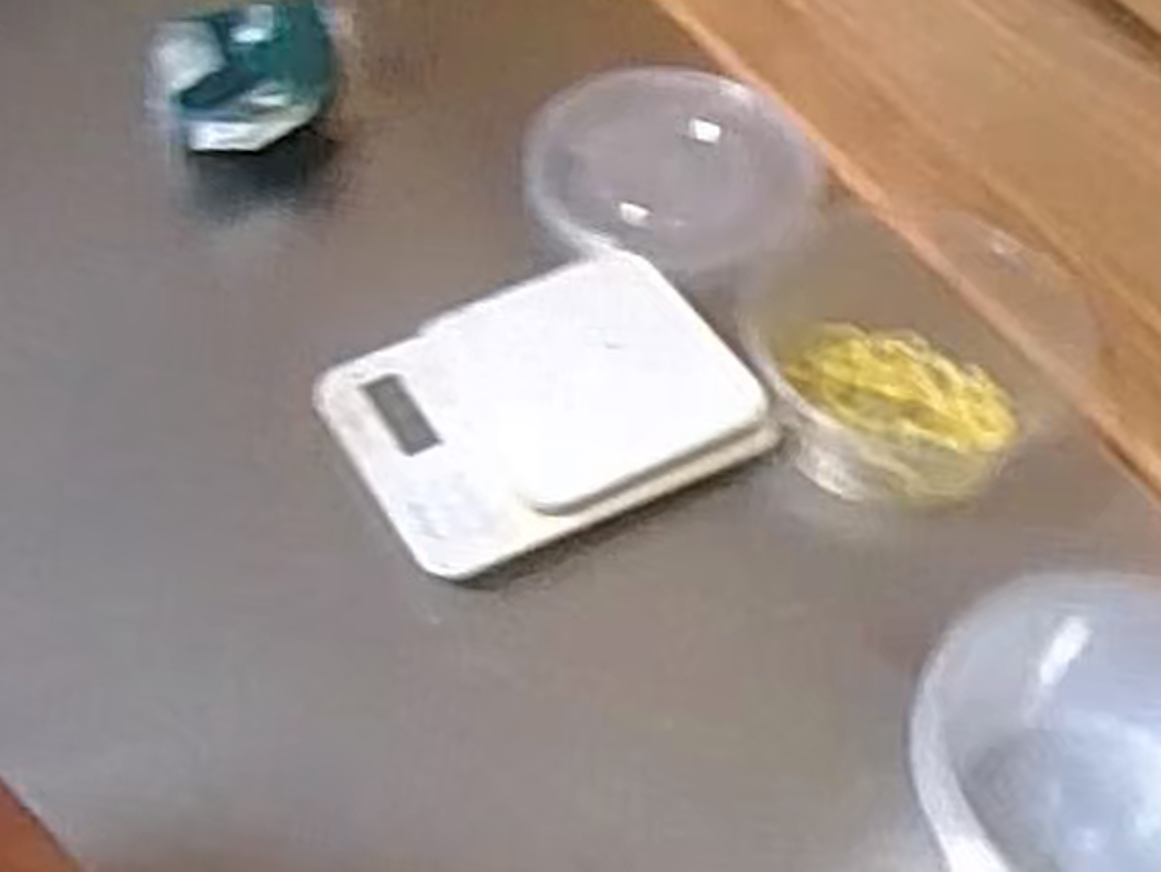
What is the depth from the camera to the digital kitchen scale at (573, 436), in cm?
81.6
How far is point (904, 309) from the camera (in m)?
0.816
